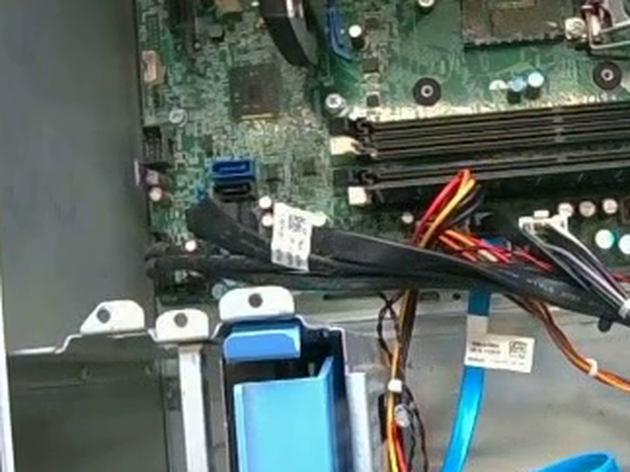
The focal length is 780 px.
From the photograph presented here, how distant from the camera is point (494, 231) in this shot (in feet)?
0.893

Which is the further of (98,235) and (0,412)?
(98,235)

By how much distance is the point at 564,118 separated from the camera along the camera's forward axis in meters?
0.309

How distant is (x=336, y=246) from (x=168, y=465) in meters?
0.145

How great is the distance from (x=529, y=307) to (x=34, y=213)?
16.3 centimetres

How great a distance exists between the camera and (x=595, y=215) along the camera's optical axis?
0.305 meters

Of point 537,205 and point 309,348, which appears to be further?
point 537,205

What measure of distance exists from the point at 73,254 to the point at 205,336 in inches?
3.67

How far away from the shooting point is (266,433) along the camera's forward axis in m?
0.178

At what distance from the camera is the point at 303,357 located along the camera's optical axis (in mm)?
190

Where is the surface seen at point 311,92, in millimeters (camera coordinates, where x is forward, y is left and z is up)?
(337, 0, 59)

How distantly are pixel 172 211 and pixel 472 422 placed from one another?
155mm

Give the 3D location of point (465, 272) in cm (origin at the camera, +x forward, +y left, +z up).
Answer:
(24.9, -4.9, -1.2)

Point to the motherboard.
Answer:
(474, 34)

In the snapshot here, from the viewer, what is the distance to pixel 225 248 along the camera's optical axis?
0.909 feet

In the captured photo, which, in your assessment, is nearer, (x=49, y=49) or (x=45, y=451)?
(x=45, y=451)

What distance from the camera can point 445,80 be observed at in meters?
0.328

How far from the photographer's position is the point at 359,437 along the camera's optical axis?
7.28 inches
